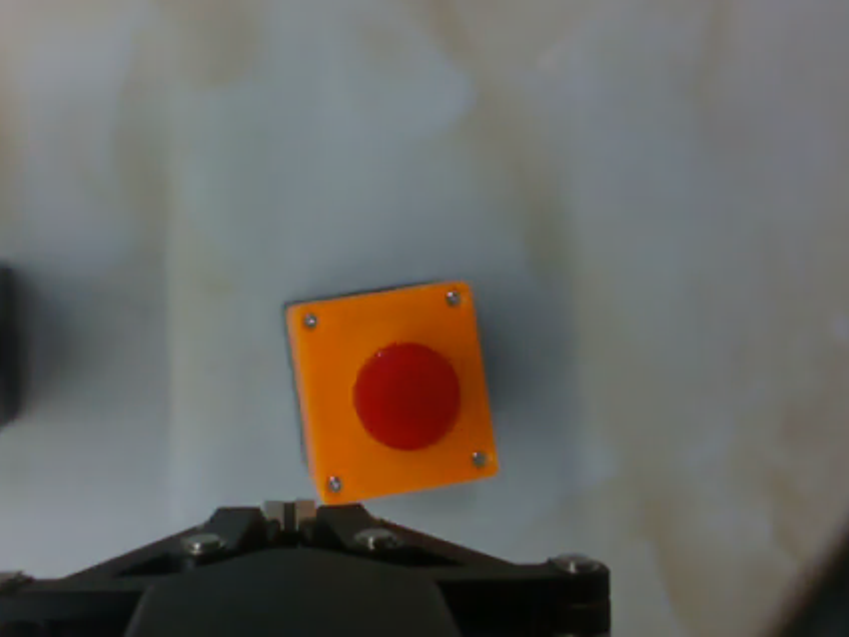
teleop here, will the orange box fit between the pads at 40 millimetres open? no
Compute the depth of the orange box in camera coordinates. 307 millimetres
